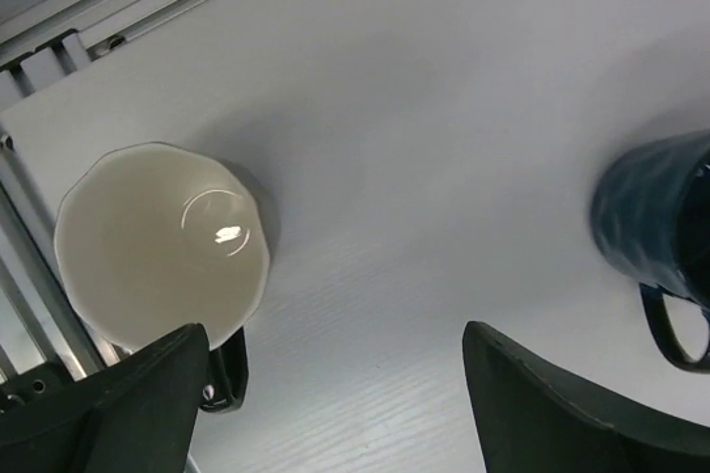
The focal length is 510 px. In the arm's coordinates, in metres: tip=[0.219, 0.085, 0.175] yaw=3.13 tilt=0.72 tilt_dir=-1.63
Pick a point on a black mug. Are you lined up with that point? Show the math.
Black mug: at (668, 201)
Where the gripper would land if lowered straight down: (325, 262)
Gap right in the picture ~ 0.151 m
Gap up in the picture ~ 0.037 m
Picture right, in the arm's axes = (cos(yaw), sin(yaw)) = (cos(3.13), sin(3.13)) = (-1.000, 0.012)
Picture up, in the arm's axes = (-sin(yaw), cos(yaw)) = (-0.012, -1.000)
Move = gap right * picture right + gap up * picture up = 0.151 * (-1.000, 0.012) + 0.037 * (-0.012, -1.000) = (-0.151, -0.035) m
Goal = tip + move = (0.219, 0.085) + (-0.151, -0.035) = (0.068, 0.050) m
Distance to move = sqrt((-0.151)**2 + (-0.035)**2) = 0.155 m
Lined up (within 0.02 m)? 0.155 >= 0.02, so no
